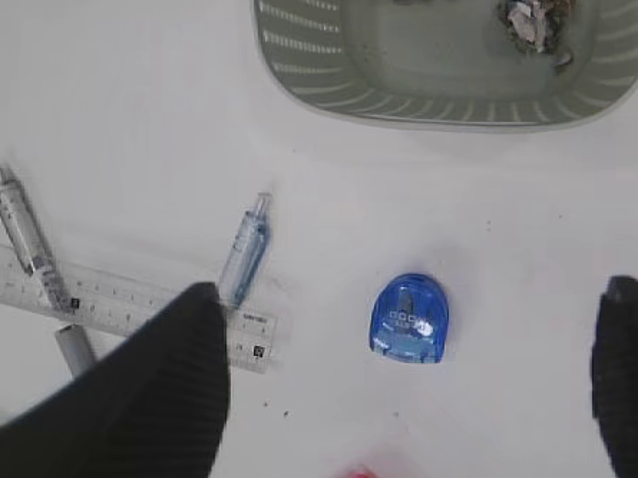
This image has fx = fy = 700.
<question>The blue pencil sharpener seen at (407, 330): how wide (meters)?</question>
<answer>~0.036 metres.</answer>
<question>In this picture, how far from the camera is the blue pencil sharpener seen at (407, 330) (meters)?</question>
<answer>~0.333 metres.</answer>
